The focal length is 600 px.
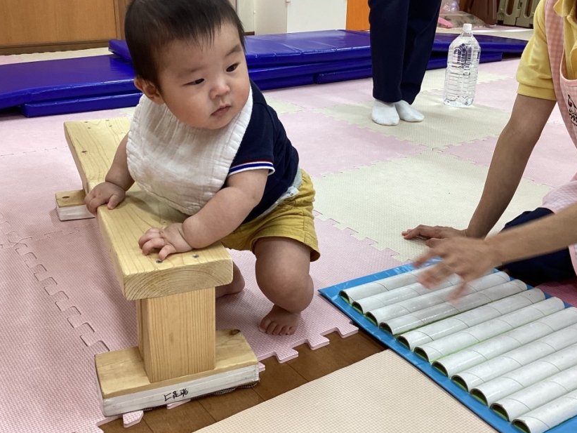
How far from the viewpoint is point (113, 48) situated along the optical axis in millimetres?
3127

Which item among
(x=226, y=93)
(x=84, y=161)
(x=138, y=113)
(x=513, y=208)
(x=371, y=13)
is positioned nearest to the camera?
(x=226, y=93)

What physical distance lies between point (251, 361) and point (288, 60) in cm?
225

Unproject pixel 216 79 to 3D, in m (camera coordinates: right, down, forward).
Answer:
(-0.11, -0.21, 0.89)

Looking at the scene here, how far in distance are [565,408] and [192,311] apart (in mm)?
578

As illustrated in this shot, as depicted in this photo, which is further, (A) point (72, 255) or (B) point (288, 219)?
(A) point (72, 255)

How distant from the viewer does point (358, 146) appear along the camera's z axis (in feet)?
7.21

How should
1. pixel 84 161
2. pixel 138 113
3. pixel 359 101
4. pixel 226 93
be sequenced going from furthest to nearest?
1. pixel 359 101
2. pixel 84 161
3. pixel 138 113
4. pixel 226 93

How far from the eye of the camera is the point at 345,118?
254cm

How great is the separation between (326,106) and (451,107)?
57 centimetres

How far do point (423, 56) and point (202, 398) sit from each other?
6.47ft

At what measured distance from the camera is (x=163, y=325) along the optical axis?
2.92 feet

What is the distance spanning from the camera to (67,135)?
1506mm

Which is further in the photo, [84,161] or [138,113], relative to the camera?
[84,161]

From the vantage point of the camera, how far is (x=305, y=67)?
308cm

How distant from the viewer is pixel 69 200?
1573 millimetres

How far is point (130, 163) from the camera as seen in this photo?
1076mm

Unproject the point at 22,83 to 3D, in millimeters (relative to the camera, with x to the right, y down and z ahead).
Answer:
(-1136, -570, 2490)

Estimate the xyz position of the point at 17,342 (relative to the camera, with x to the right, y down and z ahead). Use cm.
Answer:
(-49, 23, 108)

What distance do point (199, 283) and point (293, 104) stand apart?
6.59 feet

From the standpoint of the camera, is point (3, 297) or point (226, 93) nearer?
point (226, 93)

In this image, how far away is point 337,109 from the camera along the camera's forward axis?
8.88 ft

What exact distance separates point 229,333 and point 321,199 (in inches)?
28.9
